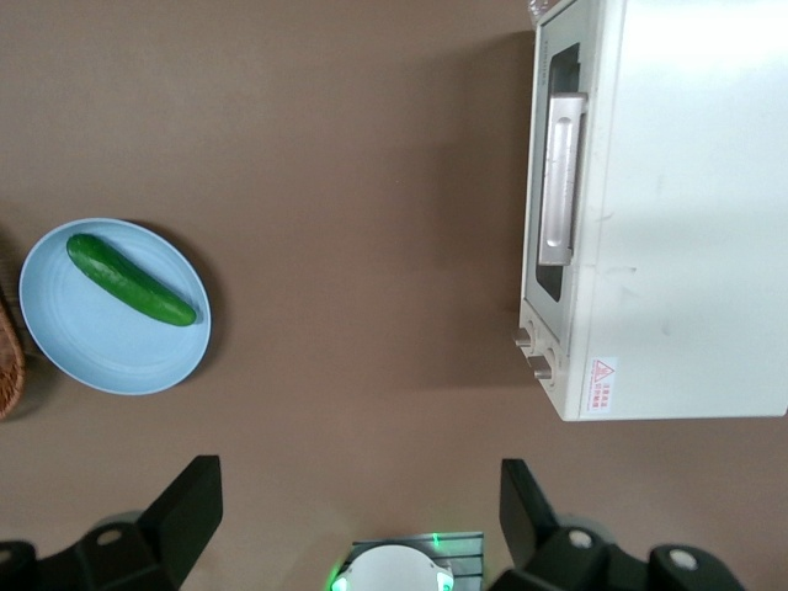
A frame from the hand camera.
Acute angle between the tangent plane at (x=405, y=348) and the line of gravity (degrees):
90
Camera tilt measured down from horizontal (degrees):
71
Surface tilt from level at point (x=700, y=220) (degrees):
1
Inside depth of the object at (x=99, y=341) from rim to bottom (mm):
20
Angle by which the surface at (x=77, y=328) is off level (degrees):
13
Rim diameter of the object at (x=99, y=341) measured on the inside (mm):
209
